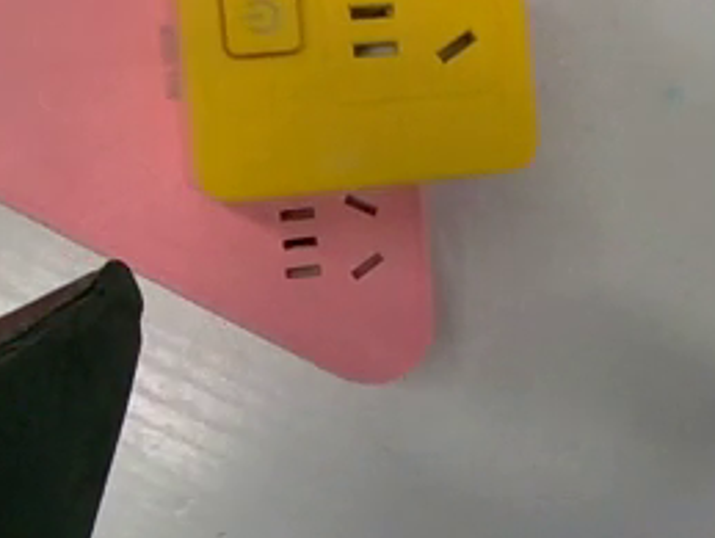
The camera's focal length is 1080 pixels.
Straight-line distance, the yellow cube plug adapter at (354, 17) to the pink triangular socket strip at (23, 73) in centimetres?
8.2

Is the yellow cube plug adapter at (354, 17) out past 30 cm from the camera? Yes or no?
no

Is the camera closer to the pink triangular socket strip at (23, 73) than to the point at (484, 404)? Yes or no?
yes

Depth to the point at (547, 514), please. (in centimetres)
27.9

